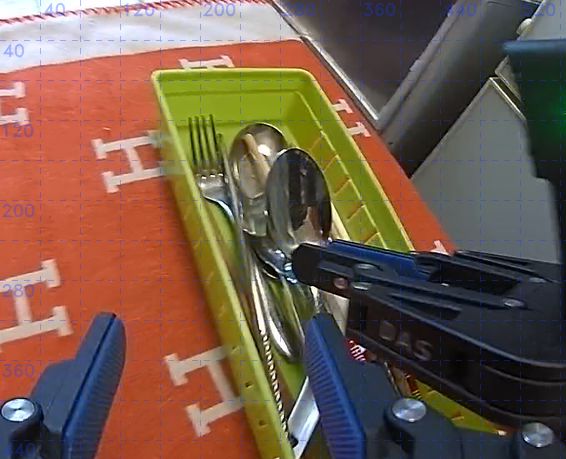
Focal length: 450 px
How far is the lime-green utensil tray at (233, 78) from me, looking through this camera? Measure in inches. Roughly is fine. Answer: 11 in
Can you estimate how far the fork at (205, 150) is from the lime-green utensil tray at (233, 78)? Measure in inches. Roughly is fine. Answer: 2 in
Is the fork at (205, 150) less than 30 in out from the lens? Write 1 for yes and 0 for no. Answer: 1
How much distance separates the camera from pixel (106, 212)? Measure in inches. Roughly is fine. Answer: 10 in
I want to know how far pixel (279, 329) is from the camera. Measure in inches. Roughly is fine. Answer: 10 in
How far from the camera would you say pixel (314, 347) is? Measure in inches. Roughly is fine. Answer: 4 in
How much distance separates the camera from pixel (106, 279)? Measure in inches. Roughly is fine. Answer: 9 in
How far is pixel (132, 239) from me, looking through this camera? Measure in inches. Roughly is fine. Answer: 10 in
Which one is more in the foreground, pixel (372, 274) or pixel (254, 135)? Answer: pixel (372, 274)
